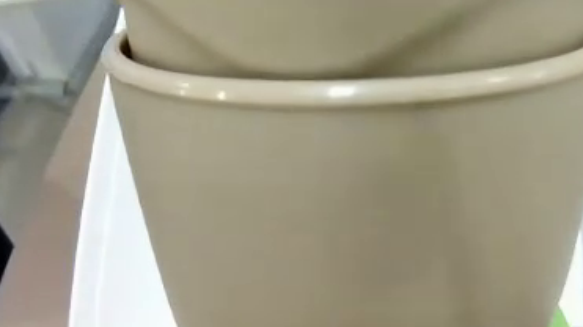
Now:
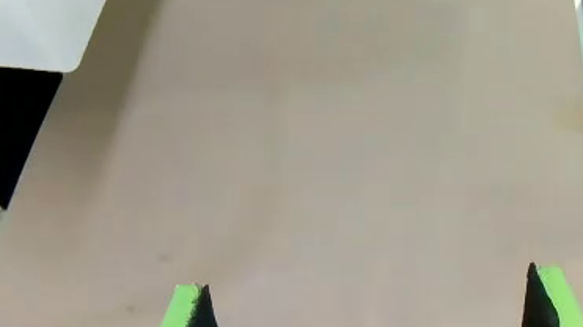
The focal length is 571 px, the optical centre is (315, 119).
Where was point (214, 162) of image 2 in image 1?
out of view
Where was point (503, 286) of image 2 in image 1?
out of view
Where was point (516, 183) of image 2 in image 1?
out of view
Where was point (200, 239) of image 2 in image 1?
out of view
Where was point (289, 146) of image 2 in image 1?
out of view
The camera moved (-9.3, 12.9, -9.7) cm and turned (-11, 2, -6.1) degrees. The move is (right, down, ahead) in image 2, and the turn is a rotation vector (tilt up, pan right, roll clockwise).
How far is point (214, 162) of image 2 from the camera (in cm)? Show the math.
Match in image 1: out of view, so can't triangulate
Estimated depth ~ 57.1 cm
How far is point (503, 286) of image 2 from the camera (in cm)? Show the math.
Match in image 1: out of view, so can't triangulate
Estimated depth ~ 49.1 cm
